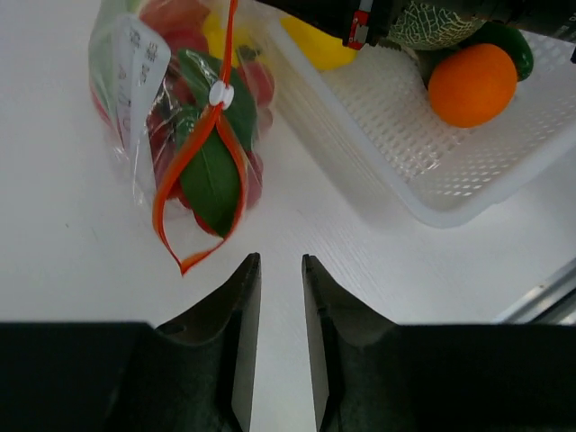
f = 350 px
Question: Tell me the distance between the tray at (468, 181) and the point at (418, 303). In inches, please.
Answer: Somewhere around 5.5 in.

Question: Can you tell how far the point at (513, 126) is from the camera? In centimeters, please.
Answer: Its depth is about 34.8 cm.

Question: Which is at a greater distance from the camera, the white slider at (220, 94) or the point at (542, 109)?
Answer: The point at (542, 109) is the farther one.

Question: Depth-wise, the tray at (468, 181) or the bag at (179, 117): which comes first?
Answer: Should be the bag.

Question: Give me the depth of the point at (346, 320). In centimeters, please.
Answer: Around 8.2 cm.

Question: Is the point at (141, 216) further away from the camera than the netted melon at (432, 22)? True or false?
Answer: true

